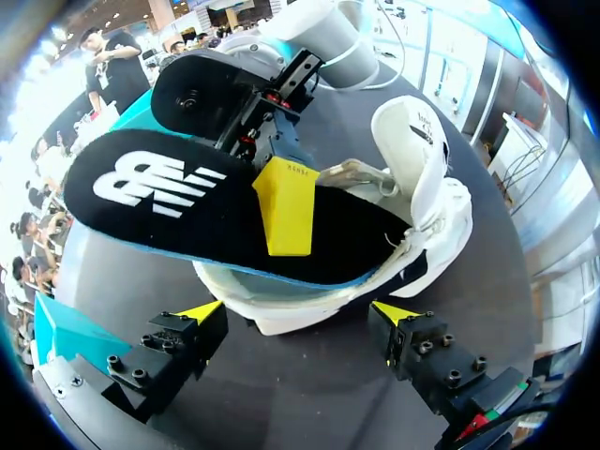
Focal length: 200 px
depth of the spot at x=282, y=83 - 10.2cm
straight-line distance the spot at x=282, y=83 to the spot at x=337, y=346 - 22.6cm
greater camera distance (the spot at x=254, y=80, the spot at x=191, y=205) - the spot at x=254, y=80
3D dist the spot at x=466, y=245 to the spot at x=254, y=80 - 29.6cm
estimated depth of the spot at x=166, y=304 - 21.0cm
the spot at x=392, y=332 z distance from camera - 7.1cm
